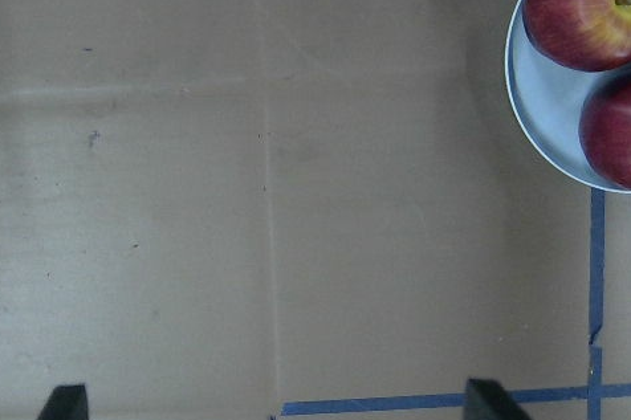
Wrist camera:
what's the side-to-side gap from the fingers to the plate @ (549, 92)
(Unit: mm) Right by 205 millimeters.
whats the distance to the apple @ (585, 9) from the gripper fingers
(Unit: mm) Approximately 310 millimeters.
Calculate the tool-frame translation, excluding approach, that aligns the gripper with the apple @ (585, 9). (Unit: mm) Right by 192 millimeters, up by 130 millimeters.
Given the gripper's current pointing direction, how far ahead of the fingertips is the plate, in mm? Approximately 268 millimeters.
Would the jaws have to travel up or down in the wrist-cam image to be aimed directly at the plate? Up.
